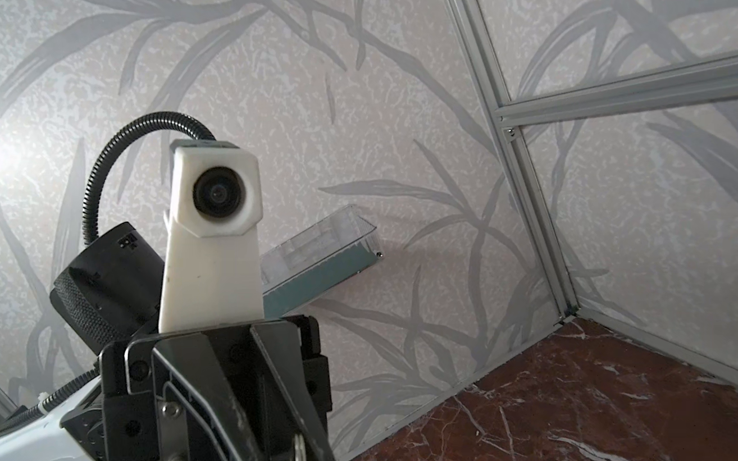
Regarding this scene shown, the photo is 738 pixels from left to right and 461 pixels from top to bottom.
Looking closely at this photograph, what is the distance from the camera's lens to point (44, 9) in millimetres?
513

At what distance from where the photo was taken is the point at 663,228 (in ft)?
2.024

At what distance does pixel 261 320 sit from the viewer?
172 millimetres

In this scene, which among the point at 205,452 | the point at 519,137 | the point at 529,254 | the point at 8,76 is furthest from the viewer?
the point at 529,254

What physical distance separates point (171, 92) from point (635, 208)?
2.356ft

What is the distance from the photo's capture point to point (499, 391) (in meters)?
0.720

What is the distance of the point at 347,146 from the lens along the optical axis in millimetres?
692

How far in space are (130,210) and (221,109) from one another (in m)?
0.222

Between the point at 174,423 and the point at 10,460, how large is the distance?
0.932 ft

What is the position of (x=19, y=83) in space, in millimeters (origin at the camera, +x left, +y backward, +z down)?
(531, -511, -213)

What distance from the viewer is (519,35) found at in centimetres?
66.0

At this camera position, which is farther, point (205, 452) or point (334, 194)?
point (334, 194)

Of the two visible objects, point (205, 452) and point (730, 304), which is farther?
point (730, 304)

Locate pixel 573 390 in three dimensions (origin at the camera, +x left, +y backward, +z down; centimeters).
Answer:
(-32.0, -66.3, 24.6)

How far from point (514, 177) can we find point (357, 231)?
322mm

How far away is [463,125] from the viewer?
75.5 centimetres

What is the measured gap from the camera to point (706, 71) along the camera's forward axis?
0.450 metres

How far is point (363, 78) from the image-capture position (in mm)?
684

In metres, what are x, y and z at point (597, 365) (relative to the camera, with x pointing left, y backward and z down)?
(-0.366, -0.692, 0.214)

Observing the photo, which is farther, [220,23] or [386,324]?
[386,324]

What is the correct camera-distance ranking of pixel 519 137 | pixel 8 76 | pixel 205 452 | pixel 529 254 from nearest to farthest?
pixel 205 452 → pixel 8 76 → pixel 519 137 → pixel 529 254

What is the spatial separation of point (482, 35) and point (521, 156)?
206 millimetres

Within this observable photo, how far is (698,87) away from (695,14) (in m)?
0.070
